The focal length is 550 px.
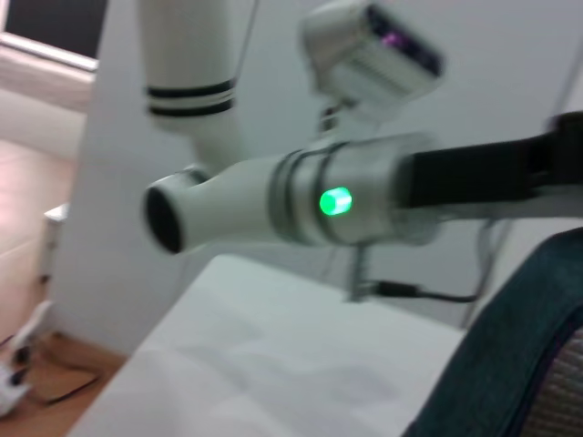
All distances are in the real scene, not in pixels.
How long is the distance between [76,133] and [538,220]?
8.564ft

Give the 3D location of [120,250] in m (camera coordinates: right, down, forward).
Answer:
(-0.474, 0.081, 1.482)

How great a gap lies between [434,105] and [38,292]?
1.35 metres

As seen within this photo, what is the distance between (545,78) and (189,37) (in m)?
1.00

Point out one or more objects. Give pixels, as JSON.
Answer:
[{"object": "blue bag", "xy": [511, 365]}]

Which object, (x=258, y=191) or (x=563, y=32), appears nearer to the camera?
(x=258, y=191)

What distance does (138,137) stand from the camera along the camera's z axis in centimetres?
139.3

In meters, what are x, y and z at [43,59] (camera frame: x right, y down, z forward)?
(-1.577, -1.000, 3.452)

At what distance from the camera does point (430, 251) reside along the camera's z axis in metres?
1.29

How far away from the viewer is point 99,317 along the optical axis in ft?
5.06

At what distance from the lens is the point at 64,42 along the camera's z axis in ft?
11.17

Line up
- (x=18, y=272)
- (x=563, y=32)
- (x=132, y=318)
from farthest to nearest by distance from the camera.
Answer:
(x=18, y=272)
(x=132, y=318)
(x=563, y=32)

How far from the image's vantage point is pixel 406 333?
584mm

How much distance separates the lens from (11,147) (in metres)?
2.90

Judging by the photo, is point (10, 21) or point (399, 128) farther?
point (10, 21)

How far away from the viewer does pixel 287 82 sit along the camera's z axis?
1.26 metres

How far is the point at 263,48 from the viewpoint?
1249 millimetres

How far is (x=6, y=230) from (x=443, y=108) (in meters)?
1.69
